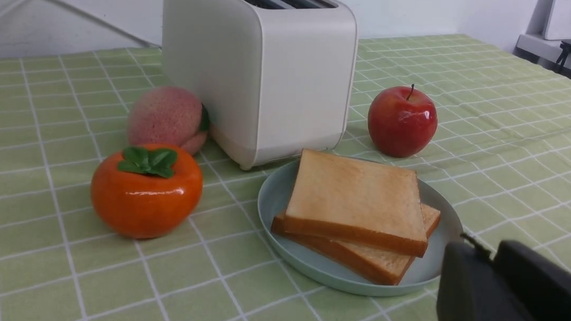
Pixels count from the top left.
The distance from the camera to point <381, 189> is 0.424 meters.
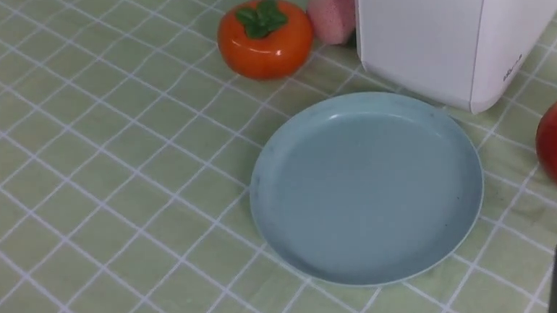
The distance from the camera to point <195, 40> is 0.697 meters.
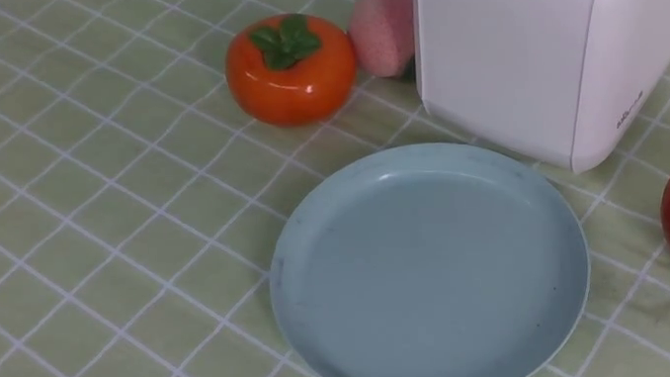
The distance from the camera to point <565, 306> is 0.506 meters.
